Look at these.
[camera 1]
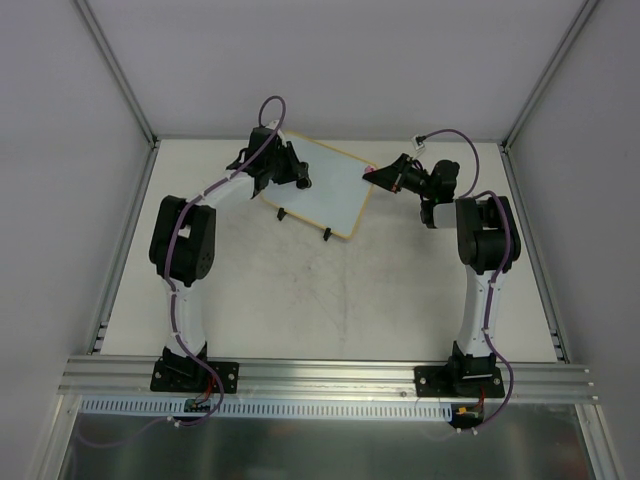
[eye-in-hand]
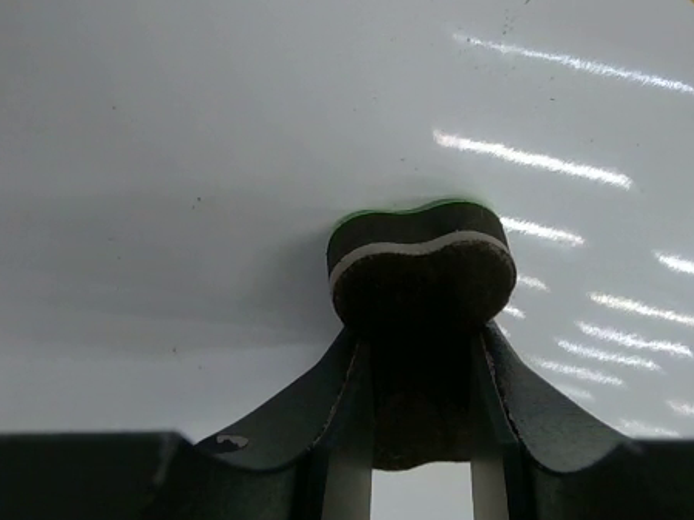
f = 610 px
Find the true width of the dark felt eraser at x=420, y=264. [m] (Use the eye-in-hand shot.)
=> 0.025 m
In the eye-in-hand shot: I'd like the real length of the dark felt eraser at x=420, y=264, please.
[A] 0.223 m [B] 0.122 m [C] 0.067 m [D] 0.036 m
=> [D] 0.036 m
